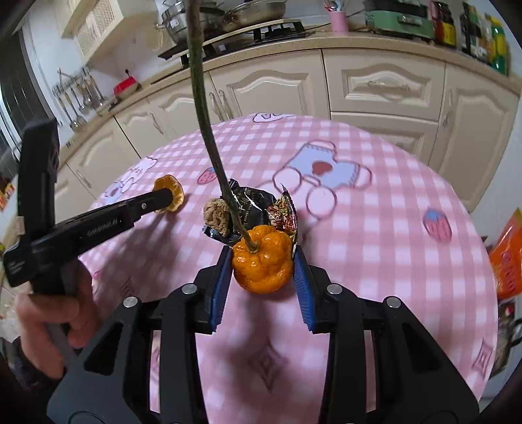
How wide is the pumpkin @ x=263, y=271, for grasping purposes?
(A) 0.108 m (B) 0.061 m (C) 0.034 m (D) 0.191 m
C
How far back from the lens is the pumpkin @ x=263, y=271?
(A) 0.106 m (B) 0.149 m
A
